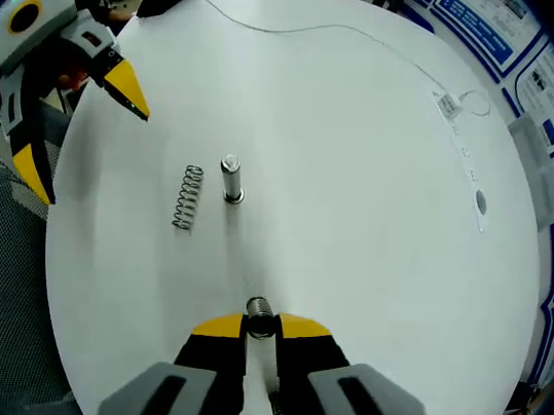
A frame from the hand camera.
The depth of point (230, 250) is 0.164 meters.
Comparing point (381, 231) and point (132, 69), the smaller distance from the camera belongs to point (132, 69).
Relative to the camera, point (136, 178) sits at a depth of 0.167 meters.
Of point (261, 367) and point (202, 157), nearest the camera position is point (261, 367).
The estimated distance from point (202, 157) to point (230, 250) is 0.086 meters.
